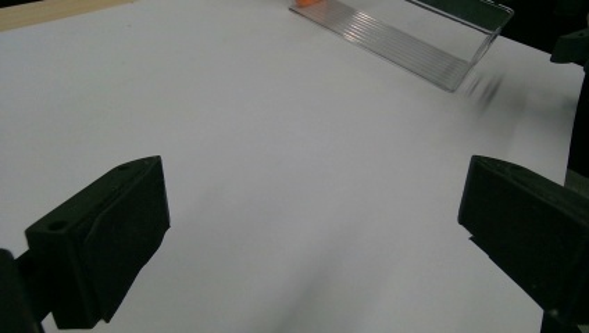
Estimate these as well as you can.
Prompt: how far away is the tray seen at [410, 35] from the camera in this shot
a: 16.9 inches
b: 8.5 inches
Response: a: 16.9 inches

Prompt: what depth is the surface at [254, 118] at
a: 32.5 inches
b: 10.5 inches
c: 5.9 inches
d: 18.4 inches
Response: b: 10.5 inches

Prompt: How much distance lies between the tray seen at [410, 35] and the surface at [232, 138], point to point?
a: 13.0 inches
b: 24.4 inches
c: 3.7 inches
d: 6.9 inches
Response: a: 13.0 inches

